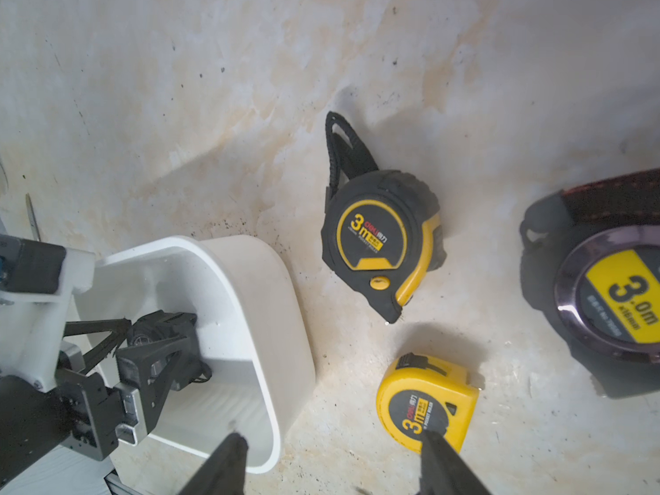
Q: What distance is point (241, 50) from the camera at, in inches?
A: Approx. 8 in.
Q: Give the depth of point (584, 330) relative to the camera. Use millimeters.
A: Approx. 114 mm.
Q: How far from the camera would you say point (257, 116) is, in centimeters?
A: Approx. 21 cm.
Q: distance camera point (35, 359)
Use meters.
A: Approx. 0.19 m.
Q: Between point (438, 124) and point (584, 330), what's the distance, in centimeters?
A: Approx. 11 cm.
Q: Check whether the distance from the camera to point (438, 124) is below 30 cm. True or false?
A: True.
